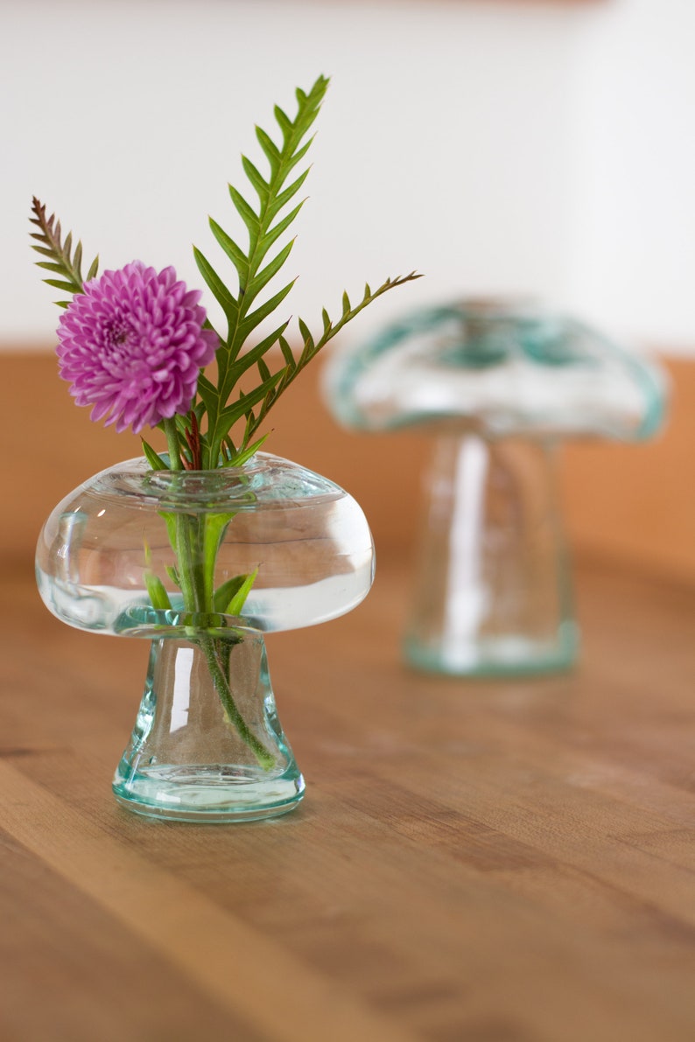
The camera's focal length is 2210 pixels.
- the vase foot seen at (207, 794) vs the mushroom-shaped vase cap seen at (495, 377), which is bigger irl
- Looking at the vase foot seen at (207, 794) and the mushroom-shaped vase cap seen at (495, 377), the one that is larger in reality is the mushroom-shaped vase cap.
- The clear glass vase seen at (494, 465) less wide than 40 cm?
- Yes.
- Quick check: width of the pink chrysanthemum flower?
- The width of the pink chrysanthemum flower is 5 cm.
- How wide should I open the fingers to get around the second glass mushroom vase seen at (206, 616)?
- The real-world width of the second glass mushroom vase seen at (206, 616) is close to 11 cm.
